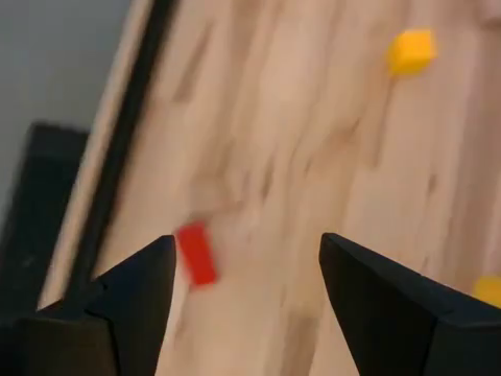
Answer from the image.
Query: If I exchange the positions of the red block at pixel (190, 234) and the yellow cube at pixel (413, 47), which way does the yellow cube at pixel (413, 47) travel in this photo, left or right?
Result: left
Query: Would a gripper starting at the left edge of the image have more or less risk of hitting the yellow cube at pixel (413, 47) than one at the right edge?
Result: less
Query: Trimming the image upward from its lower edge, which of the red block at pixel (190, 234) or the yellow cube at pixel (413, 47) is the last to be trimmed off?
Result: the yellow cube
